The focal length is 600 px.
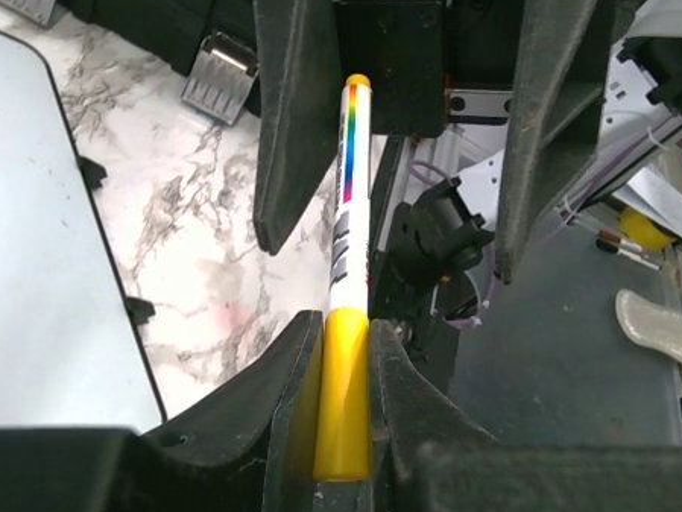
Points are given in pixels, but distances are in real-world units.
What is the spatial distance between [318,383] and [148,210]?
519mm

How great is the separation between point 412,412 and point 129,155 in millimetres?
601

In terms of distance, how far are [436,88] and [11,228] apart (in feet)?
1.24

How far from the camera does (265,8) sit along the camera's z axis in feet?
0.60

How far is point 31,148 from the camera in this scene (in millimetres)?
522

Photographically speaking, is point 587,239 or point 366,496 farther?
point 587,239

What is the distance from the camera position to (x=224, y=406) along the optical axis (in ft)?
0.29

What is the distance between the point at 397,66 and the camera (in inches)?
8.15

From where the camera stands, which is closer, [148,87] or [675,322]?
[148,87]

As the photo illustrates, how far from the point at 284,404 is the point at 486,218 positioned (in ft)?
1.71

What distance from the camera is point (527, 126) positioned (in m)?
0.15

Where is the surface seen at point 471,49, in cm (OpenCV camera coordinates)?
(4.5, -7.1, 20.4)

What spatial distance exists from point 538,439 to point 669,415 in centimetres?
26.2

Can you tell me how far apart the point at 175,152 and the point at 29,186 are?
0.19 metres

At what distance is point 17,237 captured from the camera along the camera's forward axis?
1.495 ft

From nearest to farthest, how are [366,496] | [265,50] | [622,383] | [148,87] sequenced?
1. [265,50]
2. [366,496]
3. [148,87]
4. [622,383]

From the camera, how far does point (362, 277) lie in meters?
0.15

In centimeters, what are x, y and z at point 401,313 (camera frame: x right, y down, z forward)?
(6.9, 6.5, 67.3)

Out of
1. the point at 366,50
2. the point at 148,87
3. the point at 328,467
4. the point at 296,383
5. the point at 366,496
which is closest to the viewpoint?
the point at 296,383

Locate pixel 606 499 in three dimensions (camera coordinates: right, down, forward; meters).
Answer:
(0.015, 0.013, 0.032)

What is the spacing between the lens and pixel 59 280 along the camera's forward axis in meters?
0.47

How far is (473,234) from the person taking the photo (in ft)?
1.94

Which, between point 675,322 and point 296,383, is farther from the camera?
point 675,322
